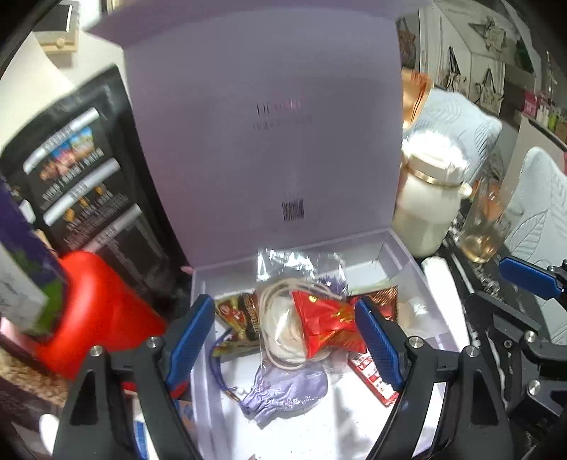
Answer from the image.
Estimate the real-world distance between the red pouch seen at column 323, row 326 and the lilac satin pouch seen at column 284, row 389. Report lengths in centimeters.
6.3 cm

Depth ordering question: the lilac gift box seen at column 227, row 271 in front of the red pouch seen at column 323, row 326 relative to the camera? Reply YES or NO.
NO

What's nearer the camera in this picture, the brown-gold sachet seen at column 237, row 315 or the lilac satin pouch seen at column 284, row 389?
the lilac satin pouch

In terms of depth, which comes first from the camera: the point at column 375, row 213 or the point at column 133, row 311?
the point at column 133, row 311

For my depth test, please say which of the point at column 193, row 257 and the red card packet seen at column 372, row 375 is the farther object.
the point at column 193, row 257

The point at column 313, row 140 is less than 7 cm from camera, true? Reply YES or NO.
NO

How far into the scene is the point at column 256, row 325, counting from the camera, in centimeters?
17.4 cm

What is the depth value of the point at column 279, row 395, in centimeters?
14.1 cm

